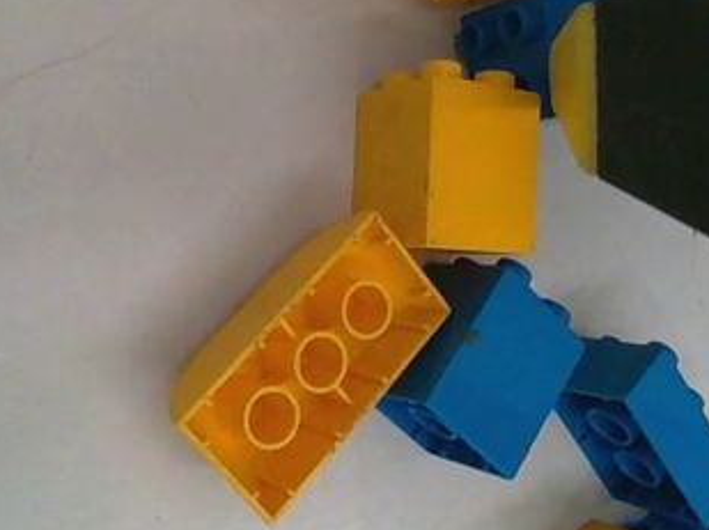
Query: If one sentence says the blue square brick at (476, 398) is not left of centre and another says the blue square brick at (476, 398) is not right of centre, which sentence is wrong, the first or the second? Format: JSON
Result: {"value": "the second"}
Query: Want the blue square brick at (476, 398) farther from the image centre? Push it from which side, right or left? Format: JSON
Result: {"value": "left"}
